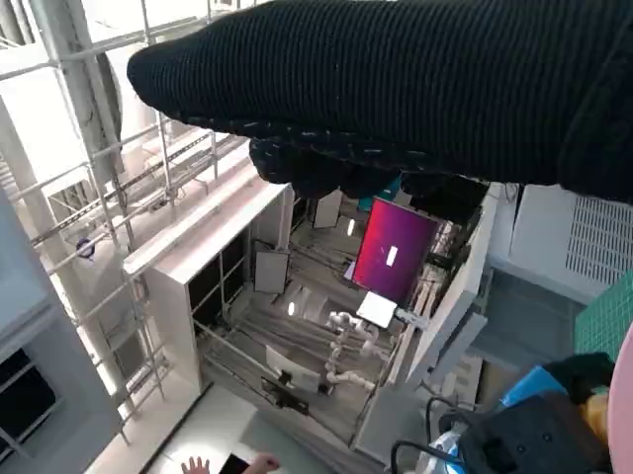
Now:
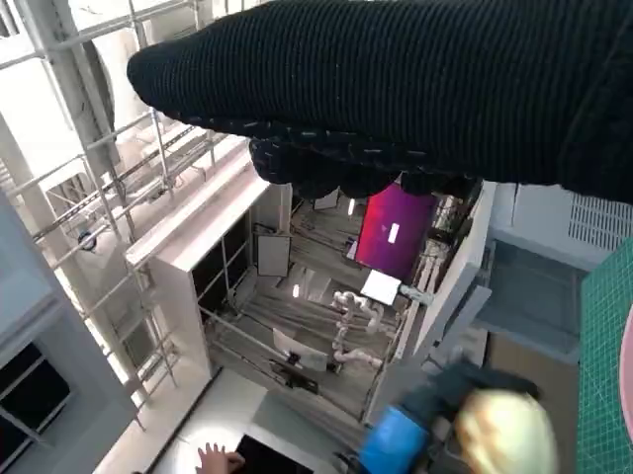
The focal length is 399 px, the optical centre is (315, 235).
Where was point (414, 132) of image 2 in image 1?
on the gripper
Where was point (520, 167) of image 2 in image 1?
on the gripper
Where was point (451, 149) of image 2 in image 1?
on the gripper
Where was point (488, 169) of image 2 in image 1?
on the gripper
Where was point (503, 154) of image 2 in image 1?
on the gripper
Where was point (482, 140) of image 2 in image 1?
on the gripper
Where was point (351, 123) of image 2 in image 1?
on the gripper
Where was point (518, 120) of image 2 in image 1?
on the gripper
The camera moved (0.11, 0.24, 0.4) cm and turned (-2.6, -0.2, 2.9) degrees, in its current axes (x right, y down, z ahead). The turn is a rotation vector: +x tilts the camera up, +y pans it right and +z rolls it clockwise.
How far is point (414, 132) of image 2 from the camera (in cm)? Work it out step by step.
Match in image 1: it moves with the camera, so can't triangulate
Depth by eye ~ 6.7 cm
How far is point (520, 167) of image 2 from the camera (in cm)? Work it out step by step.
Match in image 1: it moves with the camera, so can't triangulate
Depth by eye ~ 6.3 cm
